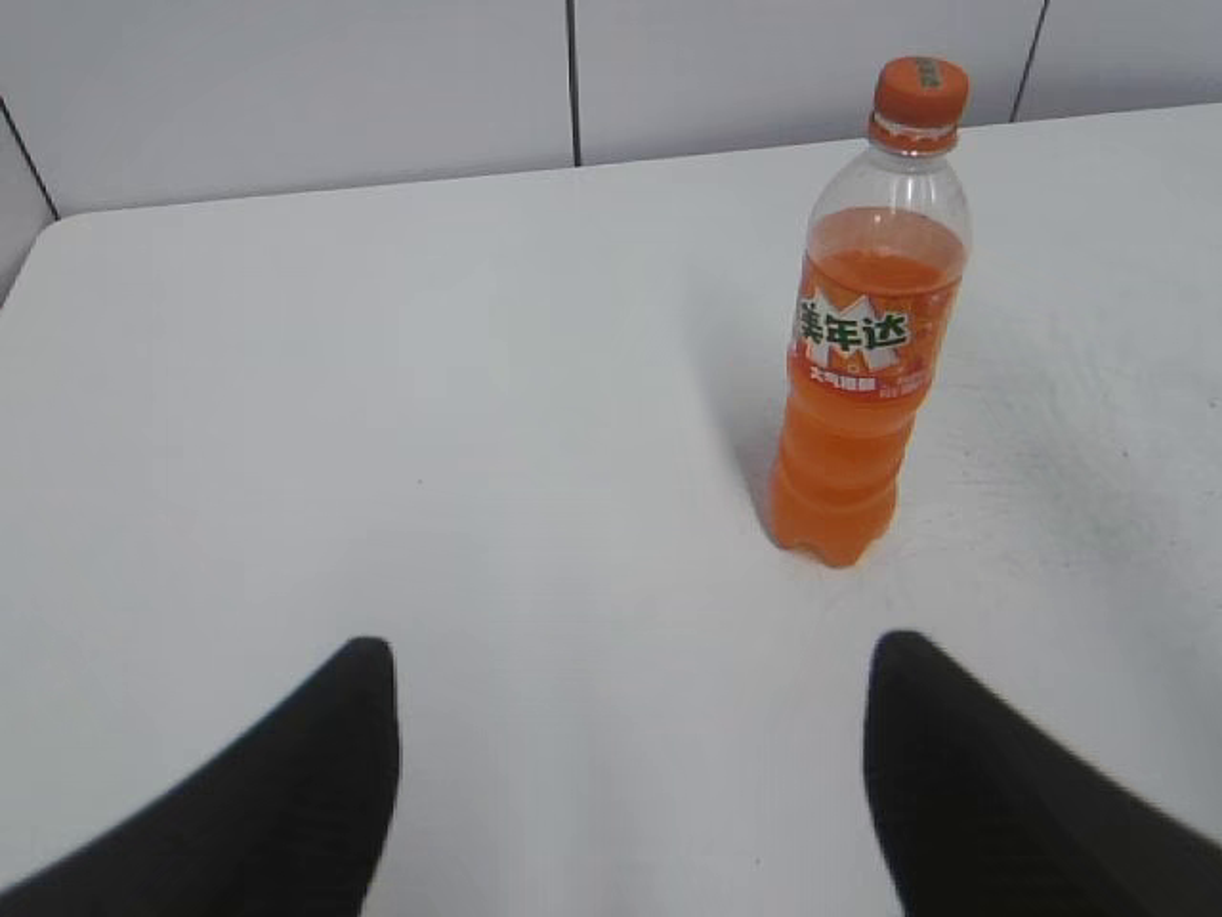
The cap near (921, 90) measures 3cm across.
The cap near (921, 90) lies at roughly 32cm from the camera.
